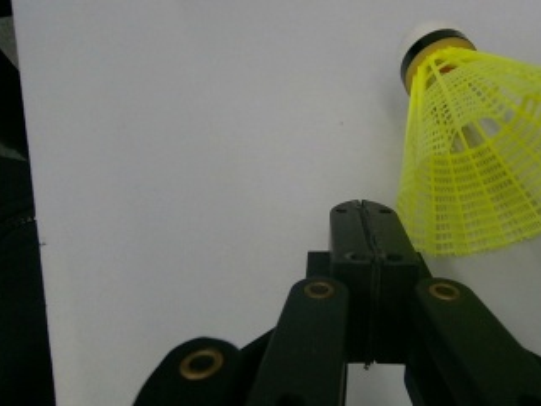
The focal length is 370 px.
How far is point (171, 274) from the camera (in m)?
0.136
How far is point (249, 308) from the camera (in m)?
0.127
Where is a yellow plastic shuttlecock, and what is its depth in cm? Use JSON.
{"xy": [524, 137], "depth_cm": 12.2}
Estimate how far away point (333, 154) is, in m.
0.142
